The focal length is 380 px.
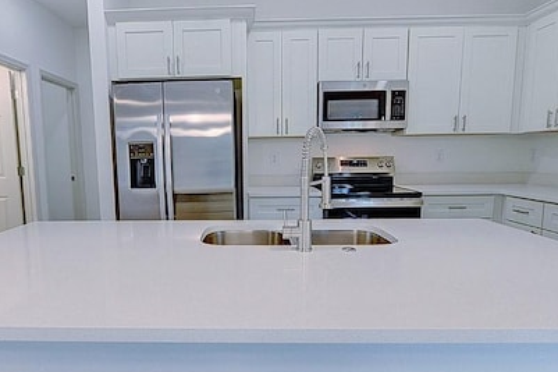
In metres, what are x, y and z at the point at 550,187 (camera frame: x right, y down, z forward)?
(2.38, 0.02, 3.71)

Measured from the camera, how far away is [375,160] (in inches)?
152

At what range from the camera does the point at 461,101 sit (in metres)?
3.65

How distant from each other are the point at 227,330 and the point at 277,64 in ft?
9.91

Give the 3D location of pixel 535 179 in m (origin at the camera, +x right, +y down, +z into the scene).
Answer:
(2.39, -0.06, 3.93)

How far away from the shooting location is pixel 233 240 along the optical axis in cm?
183

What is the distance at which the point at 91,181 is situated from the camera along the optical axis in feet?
16.0

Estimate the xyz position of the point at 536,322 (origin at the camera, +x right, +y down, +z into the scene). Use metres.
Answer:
(0.54, 0.29, 0.88)

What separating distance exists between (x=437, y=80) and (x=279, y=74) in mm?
1406

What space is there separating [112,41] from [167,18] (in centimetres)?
47

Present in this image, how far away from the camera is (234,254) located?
134 cm

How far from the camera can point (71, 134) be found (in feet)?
15.2

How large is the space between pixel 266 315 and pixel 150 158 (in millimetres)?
2285

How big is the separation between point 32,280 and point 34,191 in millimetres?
3324

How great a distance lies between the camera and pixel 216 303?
3.04 feet

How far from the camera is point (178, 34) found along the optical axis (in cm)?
297

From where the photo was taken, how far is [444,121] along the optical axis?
3649 mm

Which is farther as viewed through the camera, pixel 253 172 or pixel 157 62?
pixel 253 172

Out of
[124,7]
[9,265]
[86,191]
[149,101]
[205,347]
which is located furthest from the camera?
[86,191]

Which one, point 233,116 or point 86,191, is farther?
point 86,191

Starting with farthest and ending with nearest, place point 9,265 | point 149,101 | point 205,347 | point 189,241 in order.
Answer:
point 149,101 → point 189,241 → point 9,265 → point 205,347

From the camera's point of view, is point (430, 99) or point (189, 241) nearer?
point (189, 241)

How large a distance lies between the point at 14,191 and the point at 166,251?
3.33 m
